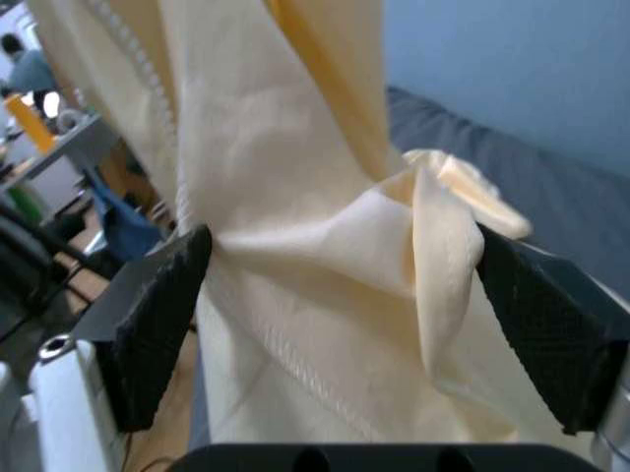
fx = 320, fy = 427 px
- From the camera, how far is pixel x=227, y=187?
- 13.7 cm.
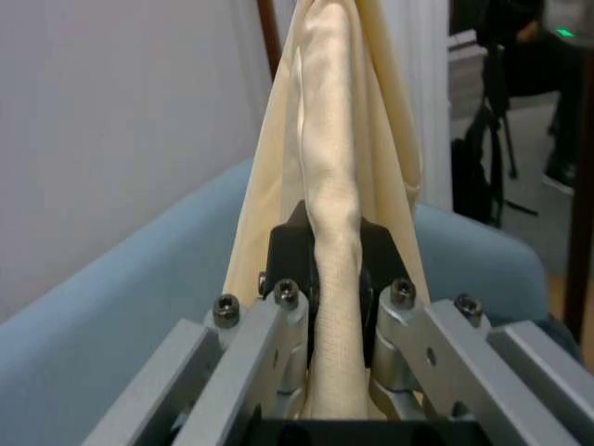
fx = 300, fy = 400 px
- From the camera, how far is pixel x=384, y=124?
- 16.7 cm.
